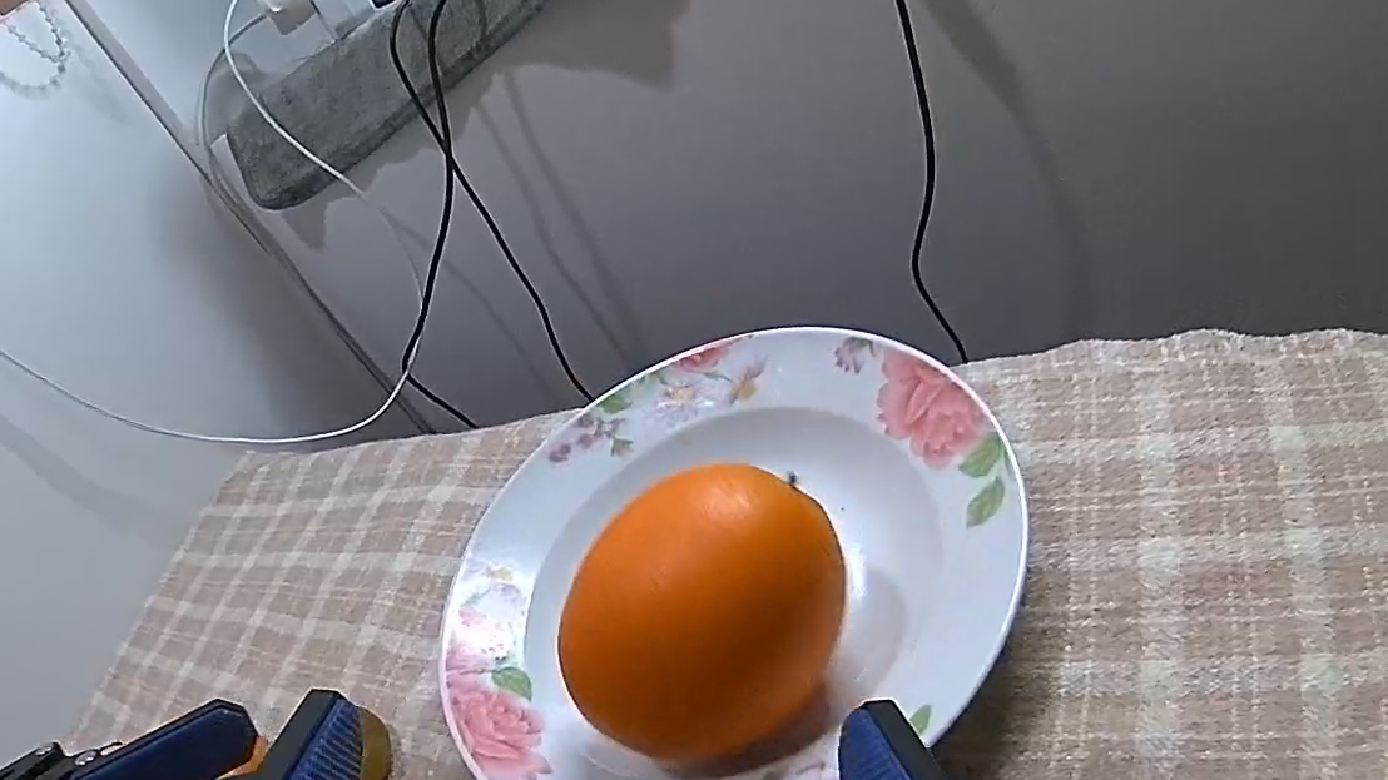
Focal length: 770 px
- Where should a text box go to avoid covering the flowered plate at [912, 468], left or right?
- left
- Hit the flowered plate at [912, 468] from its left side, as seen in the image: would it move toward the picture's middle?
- no
